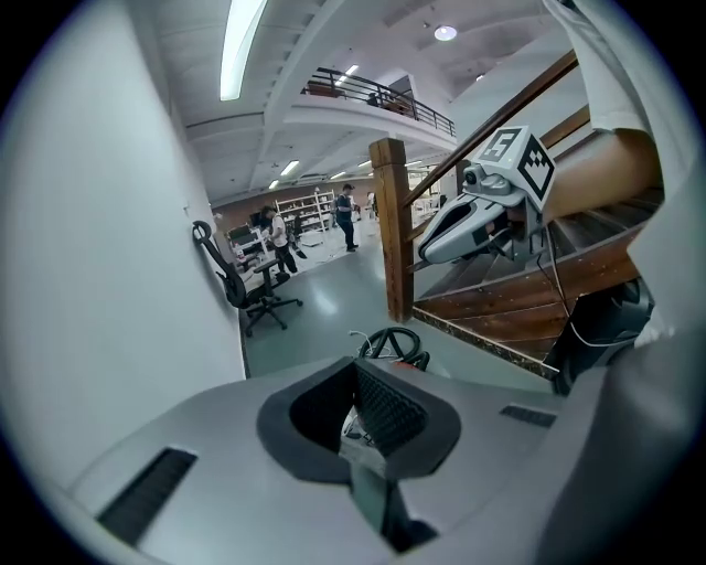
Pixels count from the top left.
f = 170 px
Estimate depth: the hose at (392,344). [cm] 102.4 centimeters
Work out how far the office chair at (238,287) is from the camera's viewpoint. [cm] 121.4 centimeters
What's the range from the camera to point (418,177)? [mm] 4228 millimeters
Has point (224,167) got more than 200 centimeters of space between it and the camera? yes
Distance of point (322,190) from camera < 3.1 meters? no
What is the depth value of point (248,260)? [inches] 65.5 inches
